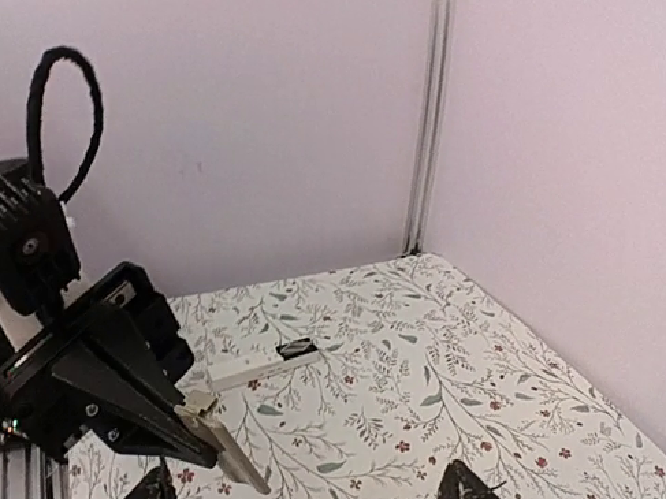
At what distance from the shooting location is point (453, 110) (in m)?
0.829

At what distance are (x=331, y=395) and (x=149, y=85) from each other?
509 mm

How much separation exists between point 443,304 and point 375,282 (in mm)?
129

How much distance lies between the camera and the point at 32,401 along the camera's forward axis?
0.166 metres

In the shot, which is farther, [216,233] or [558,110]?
[216,233]

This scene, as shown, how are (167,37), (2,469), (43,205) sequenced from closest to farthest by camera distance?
(43,205) < (2,469) < (167,37)

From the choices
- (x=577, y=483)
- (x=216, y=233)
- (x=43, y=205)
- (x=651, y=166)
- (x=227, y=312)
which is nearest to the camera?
(x=43, y=205)

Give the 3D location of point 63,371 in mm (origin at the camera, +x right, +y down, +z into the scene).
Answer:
(-112, 52, 168)

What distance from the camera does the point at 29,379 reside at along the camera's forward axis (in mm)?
165

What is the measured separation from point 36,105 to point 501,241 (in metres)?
0.744

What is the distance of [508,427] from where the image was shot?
54.4 cm

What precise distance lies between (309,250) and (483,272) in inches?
13.00

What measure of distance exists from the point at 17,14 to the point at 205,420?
2.074 ft

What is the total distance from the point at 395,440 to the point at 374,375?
0.386 ft

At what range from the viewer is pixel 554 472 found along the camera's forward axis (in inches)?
18.78

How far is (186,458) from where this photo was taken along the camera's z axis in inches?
6.76

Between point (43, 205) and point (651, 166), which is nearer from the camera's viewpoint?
point (43, 205)

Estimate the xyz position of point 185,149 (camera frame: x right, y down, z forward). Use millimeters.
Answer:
(-230, -157, 694)

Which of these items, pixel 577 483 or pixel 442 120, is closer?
pixel 577 483

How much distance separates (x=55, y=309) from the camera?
194 mm

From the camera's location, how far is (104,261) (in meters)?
0.709

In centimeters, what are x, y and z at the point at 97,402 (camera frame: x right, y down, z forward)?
(-9.5, 6.3, 16.6)

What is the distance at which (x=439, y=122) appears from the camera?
867 millimetres
